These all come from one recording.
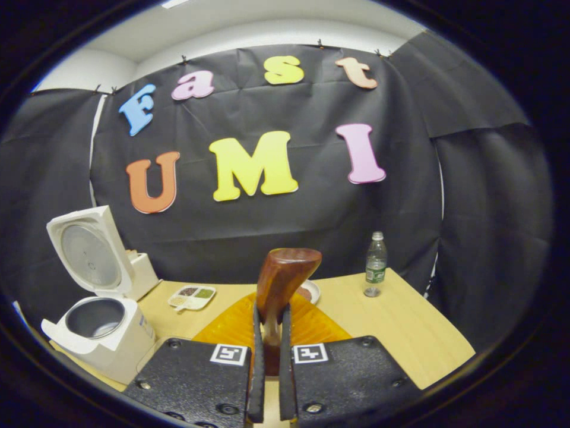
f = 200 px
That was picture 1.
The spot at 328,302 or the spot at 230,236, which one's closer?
the spot at 328,302
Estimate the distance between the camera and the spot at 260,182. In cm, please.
74.8 cm
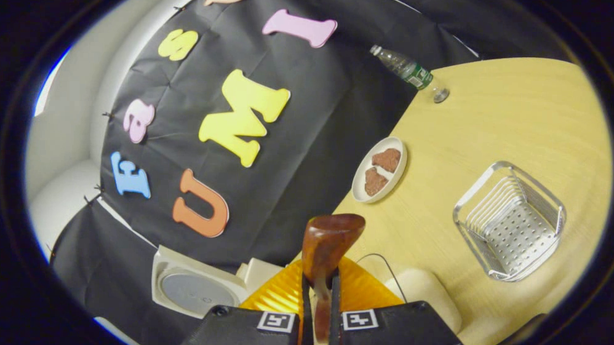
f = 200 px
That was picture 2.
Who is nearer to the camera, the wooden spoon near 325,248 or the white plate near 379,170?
the wooden spoon
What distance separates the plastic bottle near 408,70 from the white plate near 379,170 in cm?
33.3 cm
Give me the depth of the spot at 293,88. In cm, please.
64.9 cm
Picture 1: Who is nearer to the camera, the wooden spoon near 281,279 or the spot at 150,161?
the wooden spoon near 281,279
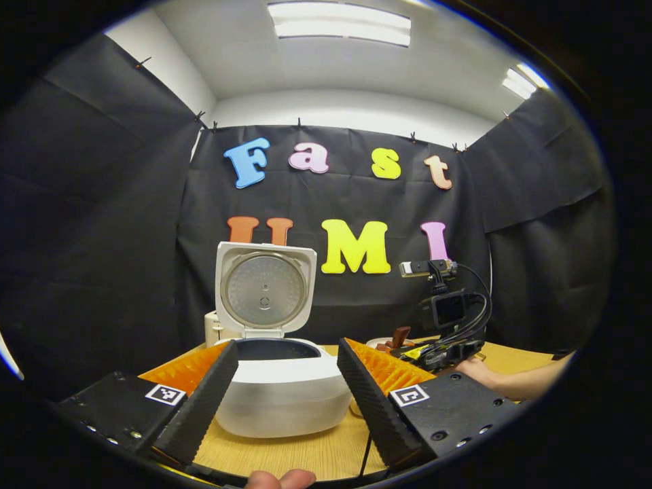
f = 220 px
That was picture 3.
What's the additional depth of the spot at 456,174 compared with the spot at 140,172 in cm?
45.7 cm
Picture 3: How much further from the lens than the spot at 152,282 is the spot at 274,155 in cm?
38.0 cm
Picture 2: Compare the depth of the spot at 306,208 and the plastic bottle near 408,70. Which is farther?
the spot at 306,208
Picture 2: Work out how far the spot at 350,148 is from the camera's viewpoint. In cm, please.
70.1 cm
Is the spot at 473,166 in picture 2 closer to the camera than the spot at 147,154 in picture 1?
yes
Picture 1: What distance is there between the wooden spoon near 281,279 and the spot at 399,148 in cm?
91.9 cm
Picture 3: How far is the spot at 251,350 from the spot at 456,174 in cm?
135.1 cm
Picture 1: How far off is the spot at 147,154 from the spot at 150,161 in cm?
4.9 cm
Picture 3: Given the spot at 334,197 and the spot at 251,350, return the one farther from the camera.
the spot at 334,197
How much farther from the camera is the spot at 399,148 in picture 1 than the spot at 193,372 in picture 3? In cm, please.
64.0 cm
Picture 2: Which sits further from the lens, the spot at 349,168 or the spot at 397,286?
the spot at 349,168
